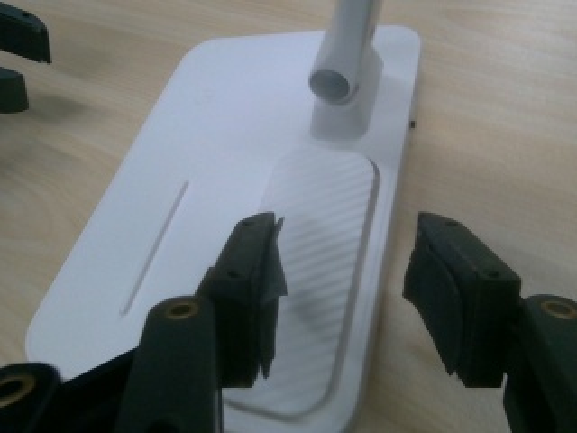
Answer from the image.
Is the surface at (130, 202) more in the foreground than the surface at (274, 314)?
no

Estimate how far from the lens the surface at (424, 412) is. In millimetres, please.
Looking through the camera, the surface at (424, 412) is about 113mm away.

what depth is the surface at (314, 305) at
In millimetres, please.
Seen from the camera, the surface at (314, 305) lies at a depth of 121mm.

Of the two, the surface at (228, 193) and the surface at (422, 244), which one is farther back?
Comparing the surface at (422, 244) and the surface at (228, 193), the more distant object is the surface at (228, 193).

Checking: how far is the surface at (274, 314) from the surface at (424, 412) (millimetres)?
The direct distance between the surface at (274, 314) and the surface at (424, 412) works out to 65mm.

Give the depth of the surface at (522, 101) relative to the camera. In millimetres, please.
The surface at (522, 101) has a depth from the camera of 158mm.

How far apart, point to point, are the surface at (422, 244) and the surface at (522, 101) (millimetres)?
Straight-line distance, the surface at (422, 244) to the surface at (522, 101): 111mm.

